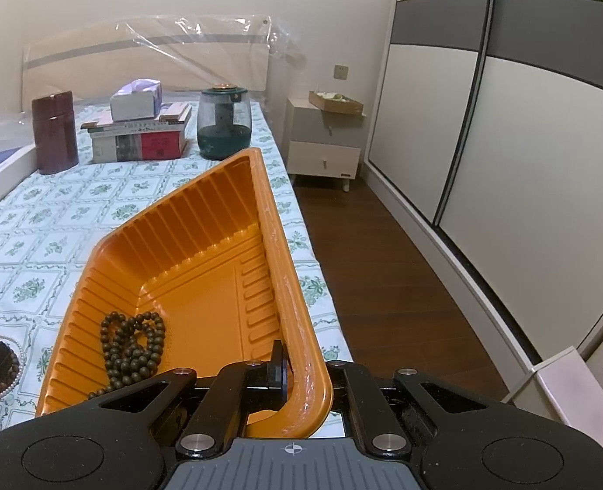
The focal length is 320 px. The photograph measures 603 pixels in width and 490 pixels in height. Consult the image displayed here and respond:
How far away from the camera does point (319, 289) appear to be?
34.4cm

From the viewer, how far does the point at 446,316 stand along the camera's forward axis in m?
1.10

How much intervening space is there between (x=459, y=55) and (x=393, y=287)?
103.1cm

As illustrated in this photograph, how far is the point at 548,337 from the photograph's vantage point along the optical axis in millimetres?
758

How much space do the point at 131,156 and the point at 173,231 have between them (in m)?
0.46

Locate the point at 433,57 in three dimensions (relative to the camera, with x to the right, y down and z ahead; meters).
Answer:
(0.623, -0.901, 1.278)

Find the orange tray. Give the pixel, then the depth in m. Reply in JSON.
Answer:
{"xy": [215, 247], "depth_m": 0.312}

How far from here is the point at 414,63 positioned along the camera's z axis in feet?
4.69

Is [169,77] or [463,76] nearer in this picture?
[463,76]

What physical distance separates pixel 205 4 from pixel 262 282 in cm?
186.2

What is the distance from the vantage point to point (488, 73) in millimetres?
967

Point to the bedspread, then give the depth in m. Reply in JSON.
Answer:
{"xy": [53, 212], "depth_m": 0.440}

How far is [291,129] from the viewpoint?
1.64 metres

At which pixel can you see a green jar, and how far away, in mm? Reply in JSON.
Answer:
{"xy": [224, 125], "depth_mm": 655}

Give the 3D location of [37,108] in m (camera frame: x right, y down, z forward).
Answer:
(-0.589, -0.324, 0.509)

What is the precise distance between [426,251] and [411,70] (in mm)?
953

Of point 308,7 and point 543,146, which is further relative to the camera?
point 308,7

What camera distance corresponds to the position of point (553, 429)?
46 millimetres

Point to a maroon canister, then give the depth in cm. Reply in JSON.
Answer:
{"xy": [54, 132], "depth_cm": 55.0}

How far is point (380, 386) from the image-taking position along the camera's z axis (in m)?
0.08

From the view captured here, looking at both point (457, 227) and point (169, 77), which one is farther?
point (169, 77)
